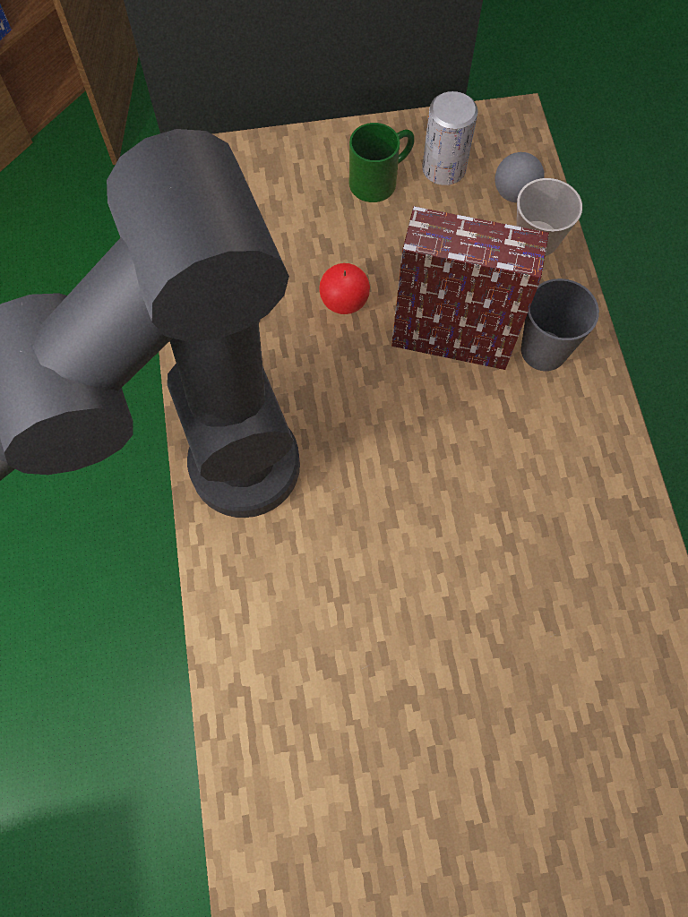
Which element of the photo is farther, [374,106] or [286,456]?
[374,106]

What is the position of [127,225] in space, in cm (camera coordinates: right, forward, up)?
(-15.8, 61.0, 17.1)

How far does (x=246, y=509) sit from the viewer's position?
1.019 metres

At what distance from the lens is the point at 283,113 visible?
1723 mm

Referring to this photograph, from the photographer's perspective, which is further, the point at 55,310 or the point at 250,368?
the point at 250,368

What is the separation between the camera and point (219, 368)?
746 mm

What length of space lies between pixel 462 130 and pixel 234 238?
0.672 metres

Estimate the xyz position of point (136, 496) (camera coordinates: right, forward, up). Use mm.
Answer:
(-443, 1782, -81)

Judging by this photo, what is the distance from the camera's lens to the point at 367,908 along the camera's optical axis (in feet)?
2.914

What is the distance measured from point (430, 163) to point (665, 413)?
93.6 cm

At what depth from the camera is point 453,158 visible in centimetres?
118.3

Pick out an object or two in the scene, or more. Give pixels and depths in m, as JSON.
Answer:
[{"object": "ball", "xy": [517, 174], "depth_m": 1.170}, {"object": "box", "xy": [466, 287], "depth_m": 0.972}]

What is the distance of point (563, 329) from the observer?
1.124 meters

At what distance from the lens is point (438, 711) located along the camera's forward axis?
0.963m

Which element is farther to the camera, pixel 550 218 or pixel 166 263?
pixel 550 218

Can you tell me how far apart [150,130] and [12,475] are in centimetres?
97.6

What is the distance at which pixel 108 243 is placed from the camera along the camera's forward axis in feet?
6.632

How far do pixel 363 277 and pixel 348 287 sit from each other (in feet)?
0.097
